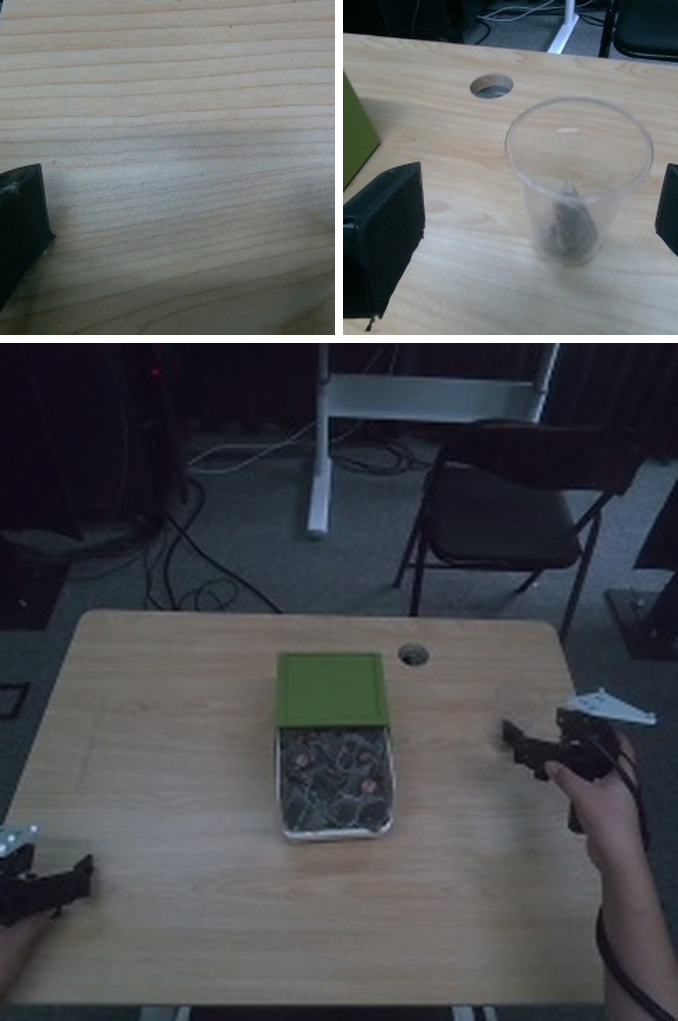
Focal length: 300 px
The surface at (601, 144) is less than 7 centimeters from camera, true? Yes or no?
No
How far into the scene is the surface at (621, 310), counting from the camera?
18 centimeters
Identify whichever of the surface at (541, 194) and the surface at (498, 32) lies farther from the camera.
The surface at (498, 32)
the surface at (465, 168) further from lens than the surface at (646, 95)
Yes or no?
No
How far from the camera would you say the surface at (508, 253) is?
21 centimeters
